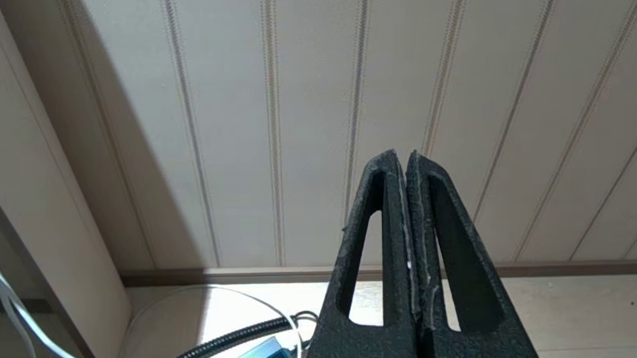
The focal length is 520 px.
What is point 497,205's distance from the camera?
39.71 inches

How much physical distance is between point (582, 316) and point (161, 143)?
3.128ft

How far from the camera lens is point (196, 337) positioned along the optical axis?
1.052 meters

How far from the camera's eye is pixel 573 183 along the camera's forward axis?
3.171ft

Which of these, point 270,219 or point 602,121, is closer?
point 602,121

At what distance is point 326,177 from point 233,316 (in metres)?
0.379

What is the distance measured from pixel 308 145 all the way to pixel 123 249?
0.467 m

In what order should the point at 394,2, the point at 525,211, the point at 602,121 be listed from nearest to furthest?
the point at 394,2 → the point at 602,121 → the point at 525,211

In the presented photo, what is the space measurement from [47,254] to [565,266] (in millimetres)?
1054

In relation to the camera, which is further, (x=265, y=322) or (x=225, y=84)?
(x=265, y=322)

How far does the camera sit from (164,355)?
102.0 cm

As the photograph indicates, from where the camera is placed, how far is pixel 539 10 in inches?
27.86

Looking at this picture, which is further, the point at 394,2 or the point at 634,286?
the point at 634,286

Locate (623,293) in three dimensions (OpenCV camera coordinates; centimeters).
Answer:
(71.5, 26.9, 114.9)

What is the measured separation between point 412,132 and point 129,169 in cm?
49.2

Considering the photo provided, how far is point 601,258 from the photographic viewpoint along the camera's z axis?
3.802ft

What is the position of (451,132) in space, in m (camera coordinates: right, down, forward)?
(0.227, -0.078, 0.870)

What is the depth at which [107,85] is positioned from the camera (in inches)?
31.06

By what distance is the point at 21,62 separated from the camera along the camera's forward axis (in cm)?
71.4

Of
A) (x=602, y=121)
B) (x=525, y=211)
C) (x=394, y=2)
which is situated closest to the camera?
(x=394, y=2)

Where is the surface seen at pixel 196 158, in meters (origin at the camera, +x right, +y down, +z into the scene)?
(-0.208, -0.034, 0.901)

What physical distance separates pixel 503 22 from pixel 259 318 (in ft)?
2.428

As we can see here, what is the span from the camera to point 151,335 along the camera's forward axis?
1053 millimetres
